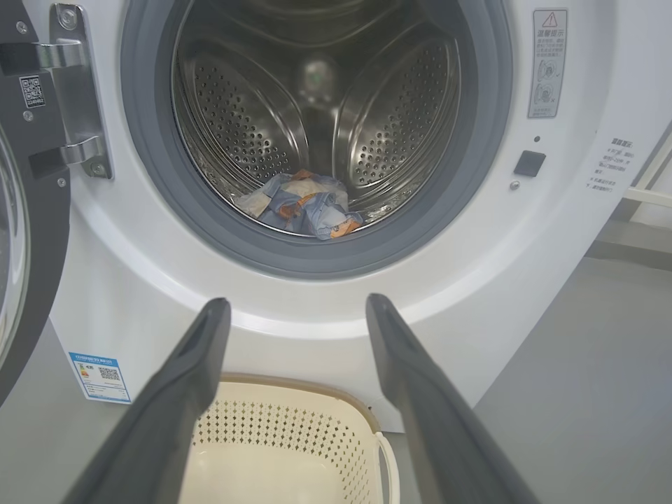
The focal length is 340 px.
Operator: Relative to the camera, is the metal hinge near 78,90 nearer than point 572,315? Write 1 for yes and 0 for no.
Robot: 1
Operator: Point 650,327 or point 271,129, which one's closer?
Robot: point 271,129
Operator: Compare the depth of point 371,61 and point 113,243. Which is farther?
Robot: point 371,61
Operator: I'd like the distance from the camera to point 245,108. Use millimeters.
Robot: approx. 548 millimeters
